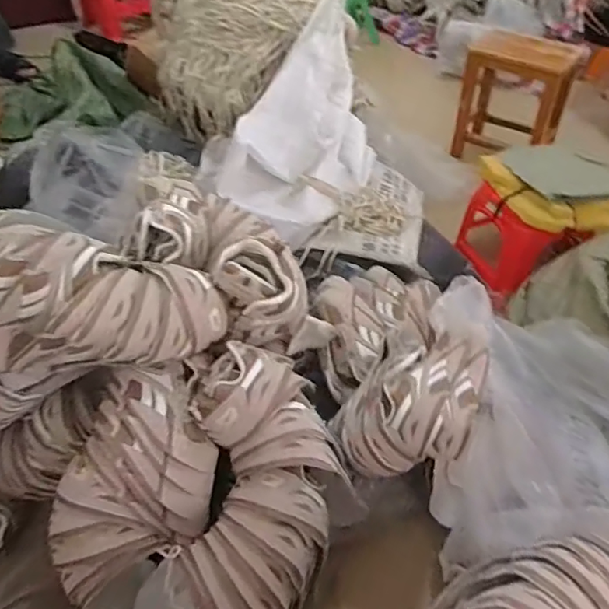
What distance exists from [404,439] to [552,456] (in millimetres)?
272

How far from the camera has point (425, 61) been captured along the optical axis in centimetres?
263.6

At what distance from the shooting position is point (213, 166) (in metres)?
1.462

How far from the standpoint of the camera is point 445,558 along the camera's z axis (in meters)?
0.855

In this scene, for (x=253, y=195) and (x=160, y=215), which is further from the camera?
(x=253, y=195)

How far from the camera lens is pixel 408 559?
0.908 metres

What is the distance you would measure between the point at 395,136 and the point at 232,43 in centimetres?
62.4

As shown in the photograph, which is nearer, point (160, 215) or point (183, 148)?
point (160, 215)

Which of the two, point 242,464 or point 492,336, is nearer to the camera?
point 242,464

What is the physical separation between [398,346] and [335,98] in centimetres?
97.5

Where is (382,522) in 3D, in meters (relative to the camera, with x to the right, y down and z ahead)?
(0.144, 0.401, 0.935)

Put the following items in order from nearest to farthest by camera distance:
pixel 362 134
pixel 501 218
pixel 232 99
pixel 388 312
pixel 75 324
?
pixel 75 324 → pixel 388 312 → pixel 501 218 → pixel 362 134 → pixel 232 99

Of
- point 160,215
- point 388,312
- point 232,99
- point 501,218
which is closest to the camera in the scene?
point 160,215

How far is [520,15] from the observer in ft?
7.753

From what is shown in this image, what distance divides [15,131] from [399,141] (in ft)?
5.733

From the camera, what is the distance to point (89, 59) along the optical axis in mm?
2007

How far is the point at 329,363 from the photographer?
0.987 meters

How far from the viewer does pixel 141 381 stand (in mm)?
800

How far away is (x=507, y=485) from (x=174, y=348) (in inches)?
22.71

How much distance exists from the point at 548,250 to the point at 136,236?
111.3cm

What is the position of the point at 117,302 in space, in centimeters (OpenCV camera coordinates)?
(-26.4, -0.3, 75.1)

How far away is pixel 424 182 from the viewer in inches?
72.73

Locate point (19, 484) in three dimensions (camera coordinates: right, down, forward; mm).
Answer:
(-480, 306, 907)
